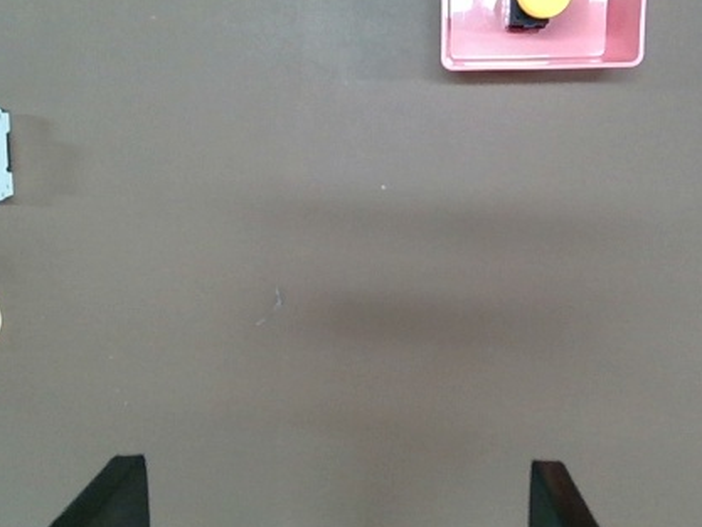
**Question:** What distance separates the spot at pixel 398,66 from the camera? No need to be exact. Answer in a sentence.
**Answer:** The distance from the camera to the spot at pixel 398,66 comes out to 533 millimeters.

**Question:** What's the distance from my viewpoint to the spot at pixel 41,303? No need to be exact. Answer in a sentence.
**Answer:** Relative to the camera, the spot at pixel 41,303 sits at a depth of 623 millimeters.

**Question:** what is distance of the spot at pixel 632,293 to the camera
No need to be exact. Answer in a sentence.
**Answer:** The distance from the camera to the spot at pixel 632,293 is 564 millimeters.

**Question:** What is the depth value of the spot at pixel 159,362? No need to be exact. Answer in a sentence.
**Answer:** From the viewpoint of this photo, the spot at pixel 159,362 is 627 millimeters away.

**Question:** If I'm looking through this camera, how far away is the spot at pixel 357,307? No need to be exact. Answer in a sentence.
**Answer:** The z-distance from the camera to the spot at pixel 357,307 is 593 millimeters.

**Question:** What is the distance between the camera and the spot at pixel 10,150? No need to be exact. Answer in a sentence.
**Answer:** The spot at pixel 10,150 appears at a camera distance of 586 millimeters.

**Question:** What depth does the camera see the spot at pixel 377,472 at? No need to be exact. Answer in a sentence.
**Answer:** From the viewpoint of this photo, the spot at pixel 377,472 is 635 millimeters away.

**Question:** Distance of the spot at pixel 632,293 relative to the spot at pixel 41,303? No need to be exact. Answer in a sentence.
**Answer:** The straight-line distance between the spot at pixel 41,303 and the spot at pixel 632,293 is 540 millimeters.

